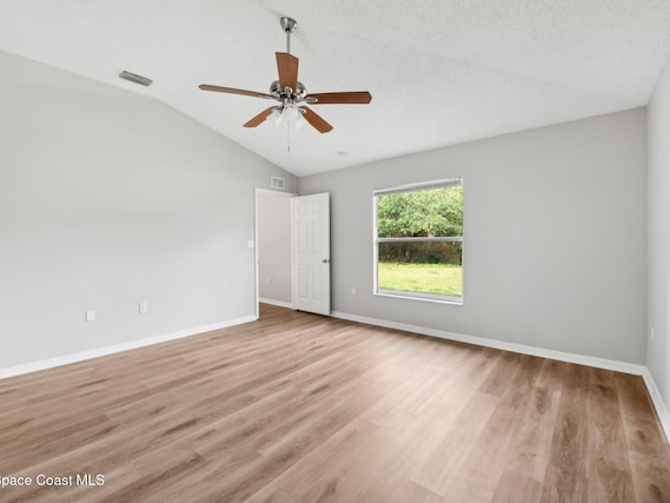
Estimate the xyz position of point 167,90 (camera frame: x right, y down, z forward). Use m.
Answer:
(-2.04, -1.97, 3.71)

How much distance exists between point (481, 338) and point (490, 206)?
5.28 feet

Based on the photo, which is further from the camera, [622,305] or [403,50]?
[622,305]

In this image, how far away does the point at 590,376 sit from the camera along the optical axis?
118 inches

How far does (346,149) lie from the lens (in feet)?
14.8

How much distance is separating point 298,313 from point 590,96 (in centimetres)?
478

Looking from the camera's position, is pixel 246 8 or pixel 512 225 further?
pixel 512 225

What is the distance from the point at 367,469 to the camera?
67.6 inches

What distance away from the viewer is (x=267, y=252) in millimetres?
6911

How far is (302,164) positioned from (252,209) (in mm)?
1136

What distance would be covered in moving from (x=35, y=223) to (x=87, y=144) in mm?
1017

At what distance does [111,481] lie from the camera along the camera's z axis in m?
1.59

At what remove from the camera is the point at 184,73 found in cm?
336

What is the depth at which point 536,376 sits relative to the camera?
9.80ft

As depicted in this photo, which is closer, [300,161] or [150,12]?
[150,12]

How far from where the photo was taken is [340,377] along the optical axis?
9.60ft

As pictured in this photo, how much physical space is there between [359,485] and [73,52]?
4373 mm

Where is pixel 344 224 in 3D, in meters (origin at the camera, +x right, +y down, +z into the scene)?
(0.15, -0.46, 5.26)

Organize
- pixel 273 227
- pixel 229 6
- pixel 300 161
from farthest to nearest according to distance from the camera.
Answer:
pixel 273 227
pixel 300 161
pixel 229 6

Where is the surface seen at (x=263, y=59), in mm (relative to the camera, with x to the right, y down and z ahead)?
(-699, -1853, 2981)

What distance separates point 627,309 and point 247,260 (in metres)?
4.63

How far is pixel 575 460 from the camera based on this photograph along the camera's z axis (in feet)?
6.04

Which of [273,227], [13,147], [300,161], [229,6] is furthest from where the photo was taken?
[273,227]
